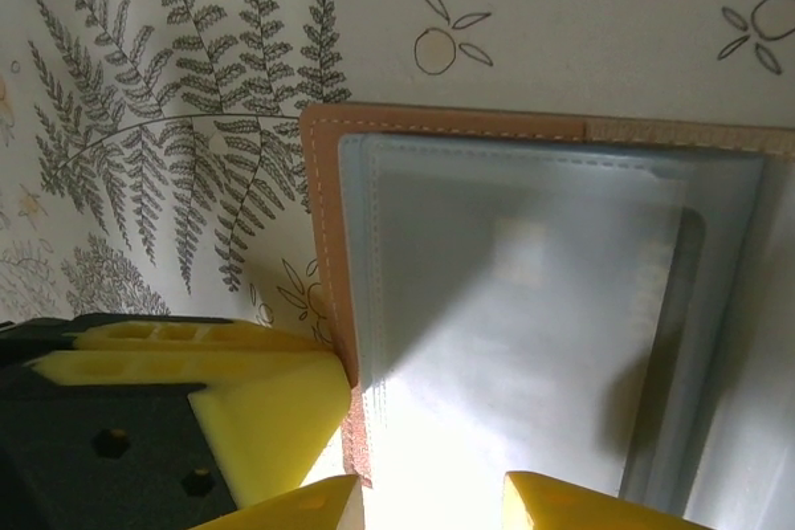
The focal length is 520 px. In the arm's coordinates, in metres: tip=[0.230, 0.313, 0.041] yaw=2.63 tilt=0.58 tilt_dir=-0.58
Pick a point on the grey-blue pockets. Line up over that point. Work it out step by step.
Grey-blue pockets: at (531, 274)
Going straight down, the gripper lands at: (494, 428)
Gap right in the image ≈ 0.007 m
Gap up in the image ≈ 0.037 m
Image right, in the arm's axes = (cos(yaw), sin(yaw)) = (cos(2.63), sin(2.63)) = (-0.872, 0.490)
Image up, in the arm's axes = (-sin(yaw), cos(yaw)) = (-0.490, -0.872)
Move = gap right · image right + gap up · image up = 0.007 · (-0.872, 0.490) + 0.037 · (-0.490, -0.872) = (-0.024, -0.029) m
New position = tip + move = (0.230, 0.313) + (-0.024, -0.029) = (0.206, 0.284) m
Distance to move = √((-0.024)² + (-0.029)²) = 0.038 m
Already lined up (within 0.02 m)? 0.038 ≥ 0.02, so no
